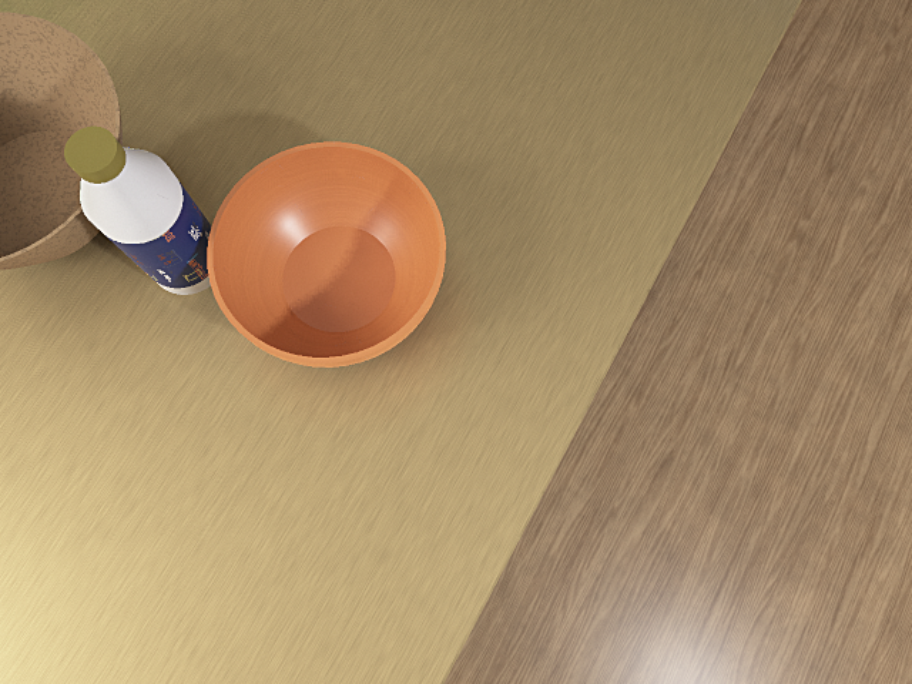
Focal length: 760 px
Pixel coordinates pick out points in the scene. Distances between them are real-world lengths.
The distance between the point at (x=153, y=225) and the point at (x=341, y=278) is 149 mm.
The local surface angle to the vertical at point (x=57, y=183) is 90 degrees.
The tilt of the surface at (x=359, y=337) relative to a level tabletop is 39 degrees.
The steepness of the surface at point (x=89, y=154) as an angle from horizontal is 0 degrees.
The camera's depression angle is 74 degrees.
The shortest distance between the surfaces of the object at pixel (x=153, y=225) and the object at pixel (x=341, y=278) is 9 mm.
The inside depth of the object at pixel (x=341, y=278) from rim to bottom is 59 mm.
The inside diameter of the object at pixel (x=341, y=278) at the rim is 157 mm.
